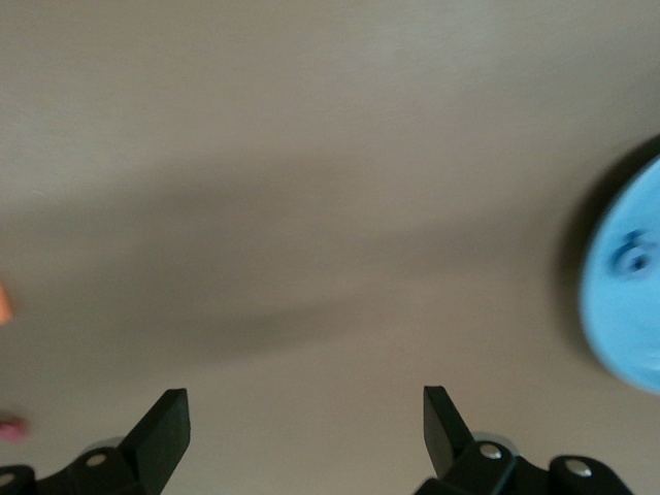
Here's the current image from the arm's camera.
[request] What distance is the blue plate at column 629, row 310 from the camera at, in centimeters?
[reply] around 28.2 centimeters
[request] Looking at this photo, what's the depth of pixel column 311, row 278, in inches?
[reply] around 10.8 inches
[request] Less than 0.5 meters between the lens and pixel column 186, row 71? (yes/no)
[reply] yes
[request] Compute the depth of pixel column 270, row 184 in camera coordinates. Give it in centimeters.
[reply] around 25.3 centimeters
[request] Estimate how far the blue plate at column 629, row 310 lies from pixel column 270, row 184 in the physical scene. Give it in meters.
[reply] around 0.267 meters
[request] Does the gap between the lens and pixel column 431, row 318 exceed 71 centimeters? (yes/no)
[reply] no
